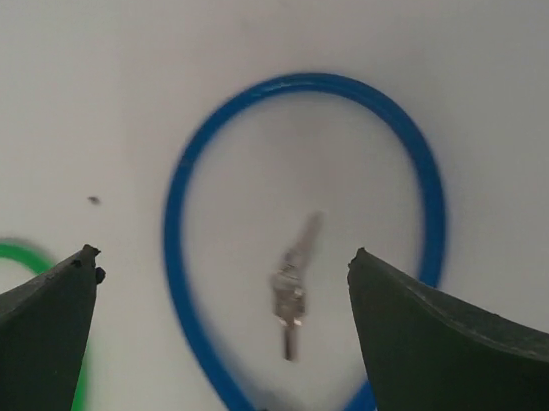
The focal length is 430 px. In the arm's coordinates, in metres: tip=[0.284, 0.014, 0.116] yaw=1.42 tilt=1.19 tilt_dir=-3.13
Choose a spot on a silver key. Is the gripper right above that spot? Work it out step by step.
Silver key: at (291, 284)
Going straight down, the gripper lands at: (302, 285)
Gap right in the picture ≈ -0.006 m
Gap up in the picture ≈ 0.001 m
Picture right, in the arm's axes = (cos(yaw), sin(yaw)) = (cos(1.42), sin(1.42)) = (0.150, 0.989)
Picture up, in the arm's axes = (-sin(yaw), cos(yaw)) = (-0.989, 0.150)
Move = gap right * picture right + gap up * picture up = -0.006 * (0.150, 0.989) + 0.001 * (-0.989, 0.150) = (-0.002, -0.006) m
New position = tip + move = (0.284, 0.014) + (-0.002, -0.006) = (0.282, 0.008) m
Length of the move = sqrt((-0.002)^2 + (-0.006)^2) = 0.006 m
Lined up (within 0.02 m)? 0.006 < 0.02, so yes
